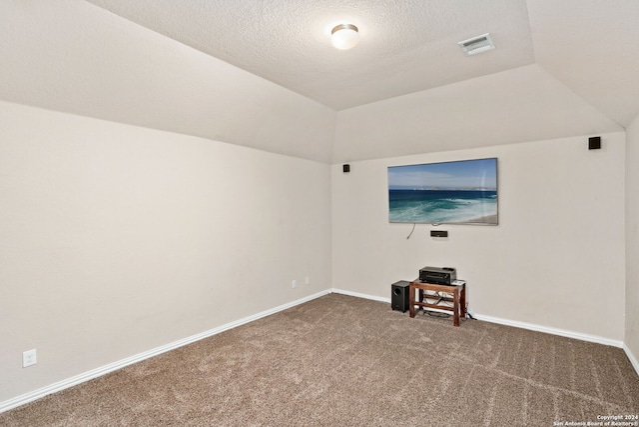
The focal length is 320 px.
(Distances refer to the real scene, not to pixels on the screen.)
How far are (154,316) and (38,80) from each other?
2.18 m

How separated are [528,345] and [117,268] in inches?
160

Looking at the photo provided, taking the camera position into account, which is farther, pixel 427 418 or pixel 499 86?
pixel 499 86

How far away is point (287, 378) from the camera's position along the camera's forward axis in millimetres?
2678

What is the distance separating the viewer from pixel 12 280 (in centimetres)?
235

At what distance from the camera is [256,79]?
3201 millimetres

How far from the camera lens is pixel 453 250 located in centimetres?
429

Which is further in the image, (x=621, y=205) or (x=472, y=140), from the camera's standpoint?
(x=472, y=140)

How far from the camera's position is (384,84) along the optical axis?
3.39 m

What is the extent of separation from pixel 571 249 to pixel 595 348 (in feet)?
3.27

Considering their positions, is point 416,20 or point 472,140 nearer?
point 416,20

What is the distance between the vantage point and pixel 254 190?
13.6ft

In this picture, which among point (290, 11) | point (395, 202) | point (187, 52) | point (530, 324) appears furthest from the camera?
point (395, 202)

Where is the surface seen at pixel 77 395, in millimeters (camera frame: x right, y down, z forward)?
(-1864, 1399, 2467)

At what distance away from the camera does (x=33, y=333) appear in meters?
2.44

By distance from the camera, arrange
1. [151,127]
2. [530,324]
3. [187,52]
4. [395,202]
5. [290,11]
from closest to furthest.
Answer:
1. [290,11]
2. [187,52]
3. [151,127]
4. [530,324]
5. [395,202]

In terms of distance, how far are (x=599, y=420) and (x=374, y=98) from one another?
3420mm

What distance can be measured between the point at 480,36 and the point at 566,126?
5.58ft

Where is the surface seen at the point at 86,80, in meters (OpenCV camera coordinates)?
(-1.76, -1.00, 2.42)

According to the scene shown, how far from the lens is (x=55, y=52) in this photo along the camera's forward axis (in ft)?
7.09

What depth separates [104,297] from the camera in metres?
2.82

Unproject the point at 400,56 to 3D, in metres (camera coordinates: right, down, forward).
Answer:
(0.71, -1.36, 2.78)

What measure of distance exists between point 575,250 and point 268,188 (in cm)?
365
